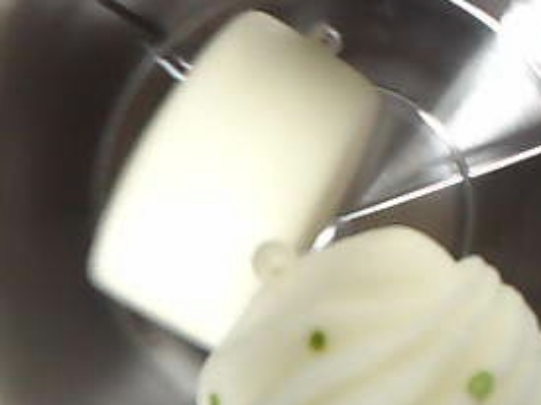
Along the viewing direction, how far away is point column 246, row 181?
A. 10.8 inches
B. 6.4 inches
B

Need to know if point column 305, row 111 is further from the camera than point column 447, row 282.
A. Yes
B. No
A

At what distance from the camera does point column 248, row 93 appear?
A. 4.3 inches
B. 6.4 inches
C. 2.9 inches
B

What depth would a depth sensor at the camera report for the smooth bun at column 233, row 177?
A. 2.0 inches
B. 6.4 inches
C. 3.6 inches
B

Measure the straight-line distance from the smooth bun at column 233, row 177 to point column 471, row 266.
A. 2.3 inches
B. 1.1 inches
C. 0.5 inches
A

how far away is point column 364, row 138 from the camera in this shot
A. 10.2 inches
B. 6.7 inches
B

